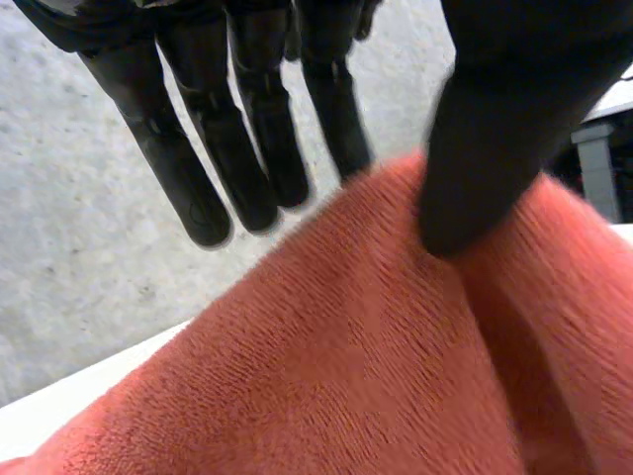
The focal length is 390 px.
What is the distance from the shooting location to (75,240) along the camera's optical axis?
0.570 metres

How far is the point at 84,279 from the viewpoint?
57.5cm

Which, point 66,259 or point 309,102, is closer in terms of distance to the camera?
point 66,259

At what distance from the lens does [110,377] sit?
48.9 cm

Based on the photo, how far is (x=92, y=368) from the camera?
21.90 inches

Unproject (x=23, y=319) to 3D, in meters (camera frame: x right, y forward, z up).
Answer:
(-0.401, 0.525, -0.107)

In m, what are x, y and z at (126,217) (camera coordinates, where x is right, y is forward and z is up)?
(-0.306, 0.618, 0.038)

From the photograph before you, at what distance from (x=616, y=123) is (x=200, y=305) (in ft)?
4.610

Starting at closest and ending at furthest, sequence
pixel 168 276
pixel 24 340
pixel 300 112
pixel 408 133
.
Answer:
pixel 24 340
pixel 168 276
pixel 300 112
pixel 408 133

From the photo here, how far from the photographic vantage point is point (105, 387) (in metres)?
0.458

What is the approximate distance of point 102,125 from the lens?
604mm

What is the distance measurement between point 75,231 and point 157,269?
0.134m

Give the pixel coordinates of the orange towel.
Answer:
(336, 386)

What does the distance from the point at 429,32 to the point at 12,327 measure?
1315mm

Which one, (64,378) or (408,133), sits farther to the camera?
(408,133)

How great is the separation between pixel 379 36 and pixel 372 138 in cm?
30.1

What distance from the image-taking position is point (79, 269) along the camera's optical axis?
0.572 m

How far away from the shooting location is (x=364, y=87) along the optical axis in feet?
3.329
